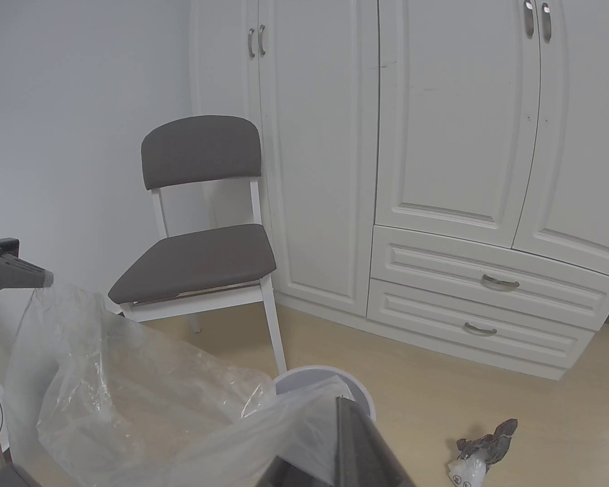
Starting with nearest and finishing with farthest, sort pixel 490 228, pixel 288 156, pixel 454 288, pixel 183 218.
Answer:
pixel 490 228 → pixel 454 288 → pixel 288 156 → pixel 183 218

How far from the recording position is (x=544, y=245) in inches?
17.05

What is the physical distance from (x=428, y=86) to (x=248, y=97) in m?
0.58

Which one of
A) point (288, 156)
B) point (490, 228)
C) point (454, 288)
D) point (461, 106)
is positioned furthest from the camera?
point (288, 156)

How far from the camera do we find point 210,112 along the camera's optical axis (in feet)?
2.91

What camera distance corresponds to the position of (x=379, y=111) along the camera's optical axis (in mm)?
578

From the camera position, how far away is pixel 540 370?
49.6cm

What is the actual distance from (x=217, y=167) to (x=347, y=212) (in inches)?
17.17

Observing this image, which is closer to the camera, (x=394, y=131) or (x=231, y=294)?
(x=231, y=294)

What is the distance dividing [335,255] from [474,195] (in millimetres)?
471

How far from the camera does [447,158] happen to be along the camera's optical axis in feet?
1.72

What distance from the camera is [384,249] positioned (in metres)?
0.70

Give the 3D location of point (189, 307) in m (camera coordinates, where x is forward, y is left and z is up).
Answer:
(0.491, 0.260, -0.136)

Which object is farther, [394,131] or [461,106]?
[394,131]

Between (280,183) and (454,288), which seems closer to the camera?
(454,288)

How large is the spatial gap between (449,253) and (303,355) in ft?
1.95

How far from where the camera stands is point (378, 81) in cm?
54.8

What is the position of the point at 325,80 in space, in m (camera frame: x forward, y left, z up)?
(0.620, -0.049, 0.473)

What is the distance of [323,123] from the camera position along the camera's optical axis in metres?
0.67

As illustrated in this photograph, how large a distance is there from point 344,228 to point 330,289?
10.10 inches

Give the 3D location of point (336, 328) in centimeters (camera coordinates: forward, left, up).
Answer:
(90.7, -12.8, -34.2)

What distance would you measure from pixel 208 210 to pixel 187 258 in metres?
0.60

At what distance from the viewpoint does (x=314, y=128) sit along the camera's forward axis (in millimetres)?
693
